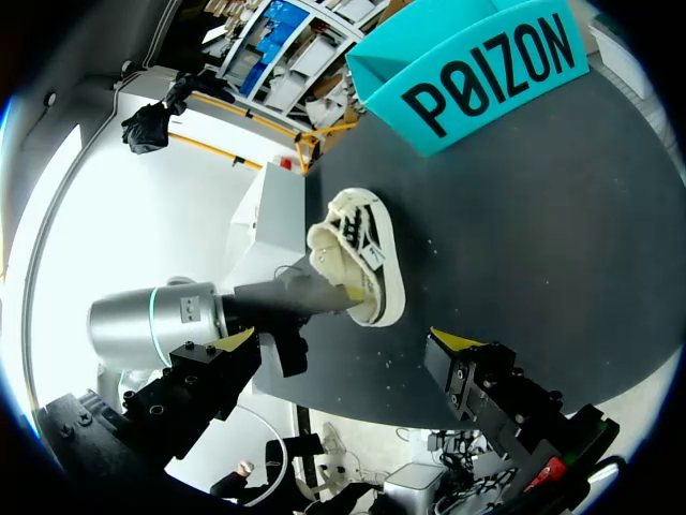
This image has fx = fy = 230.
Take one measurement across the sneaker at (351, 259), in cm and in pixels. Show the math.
Actual size ≈ 12.4 cm
Opposite edges: (314, 267), (394, 252)
Size in the image = sqrt((394 - 314)^2 + (267 - 252)^2) = 81 px
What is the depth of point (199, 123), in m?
1.60
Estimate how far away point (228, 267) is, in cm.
78.8
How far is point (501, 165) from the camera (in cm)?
23.6
